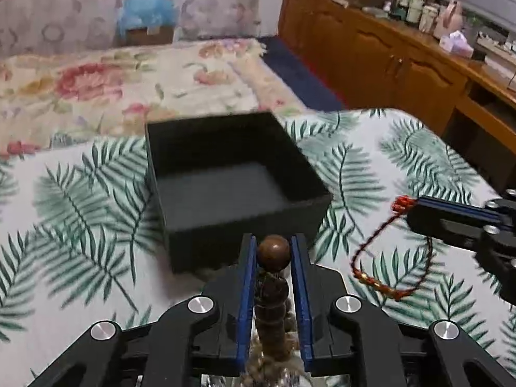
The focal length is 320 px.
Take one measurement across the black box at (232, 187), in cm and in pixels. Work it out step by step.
Real size ≈ 14.6 cm
Opposite edges: (157, 198), (317, 176)
Size in the image = √((317 − 157)² + (198 − 176)²) = 162 px
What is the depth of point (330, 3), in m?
1.749
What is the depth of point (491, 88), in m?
1.035
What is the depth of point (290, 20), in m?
2.133
